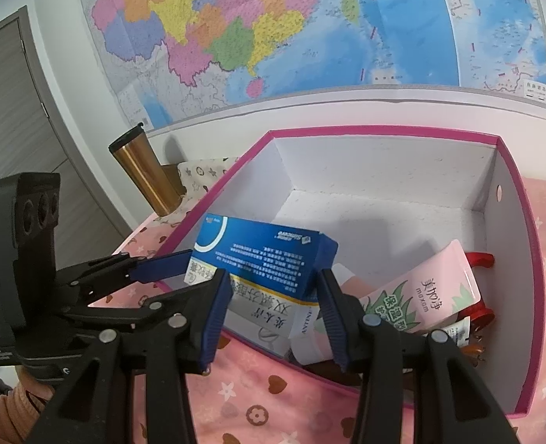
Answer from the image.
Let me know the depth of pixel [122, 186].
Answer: 105.8 centimetres
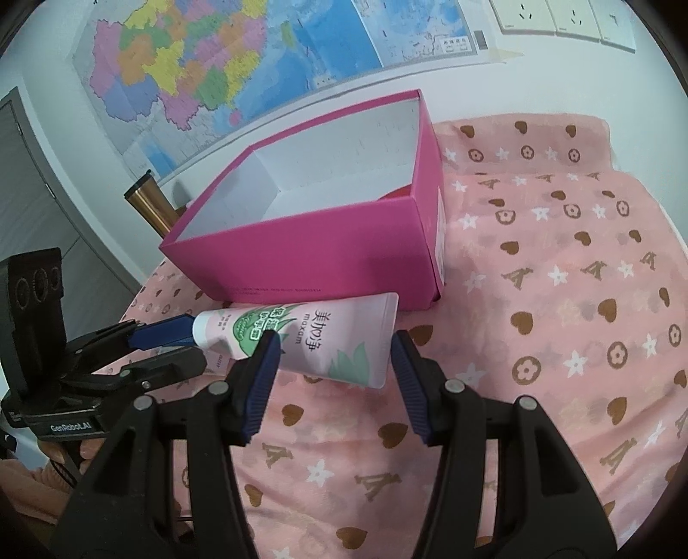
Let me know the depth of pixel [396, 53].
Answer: 25.3 centimetres
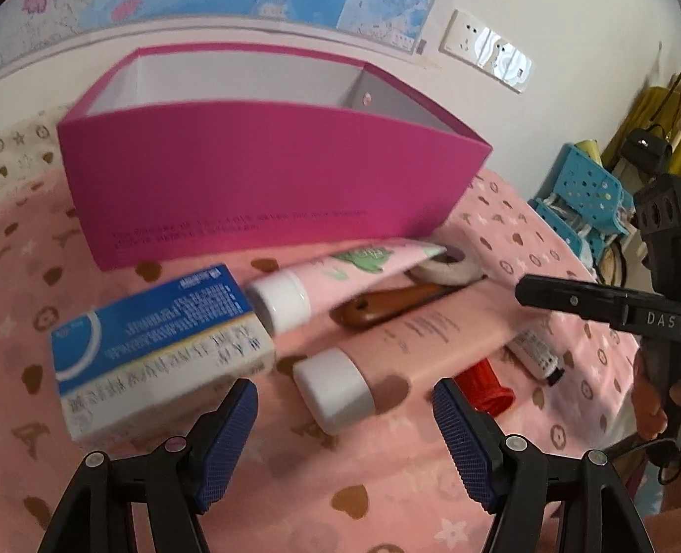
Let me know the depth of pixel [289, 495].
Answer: 10.7 centimetres
